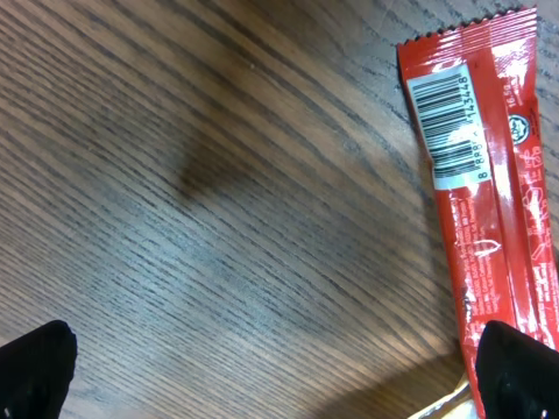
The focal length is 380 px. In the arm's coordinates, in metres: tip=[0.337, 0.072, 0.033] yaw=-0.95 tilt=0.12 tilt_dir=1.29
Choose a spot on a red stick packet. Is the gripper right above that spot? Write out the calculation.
Red stick packet: pixel (469, 64)
Spot straight below the gripper: (277, 264)
Error right in the image ≈ 0.051 m
Error up in the image ≈ 0.067 m
Image right, in the arm's axes = (cos(yaw), sin(yaw)) = (cos(-0.95), sin(-0.95)) = (0.582, -0.813)
Image up, in the arm's axes = (-sin(yaw), cos(yaw)) = (0.813, 0.582)
Move = error right · image right + error up · image up = 0.051 · (0.582, -0.813) + 0.067 · (0.813, 0.582) = (0.084, -0.002) m
New position = tip + move = (0.337, 0.072) + (0.084, -0.002) = (0.421, 0.070) m
Length of the move = √(0.084² + (-0.002)²) = 0.084 m
Lined up (within 0.02 m)? 0.084 ≥ 0.02, so no
